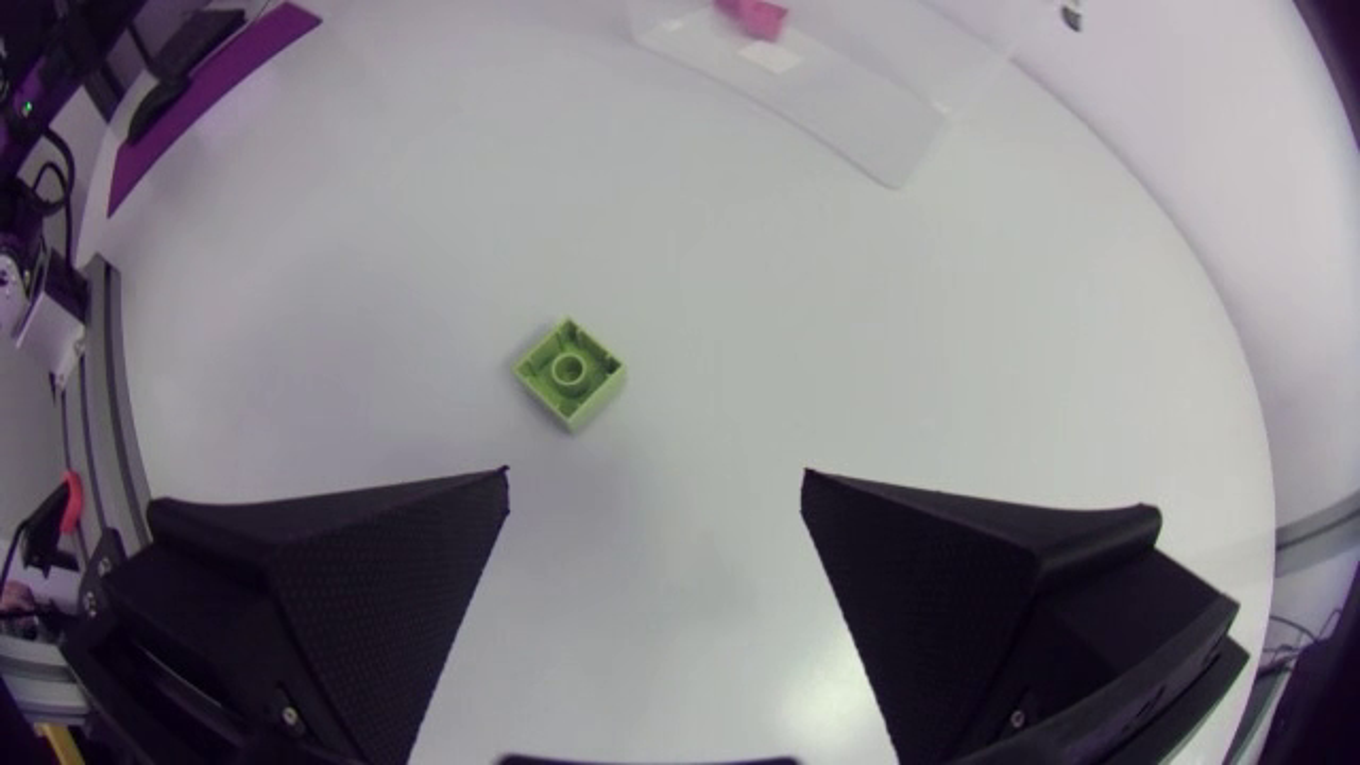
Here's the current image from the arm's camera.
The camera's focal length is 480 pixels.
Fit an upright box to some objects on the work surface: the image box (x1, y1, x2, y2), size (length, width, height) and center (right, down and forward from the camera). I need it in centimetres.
- green toy brick: [514, 319, 625, 431], [3.6, 3.2, 2.4], [-4.2, -0.1, 18.8] cm

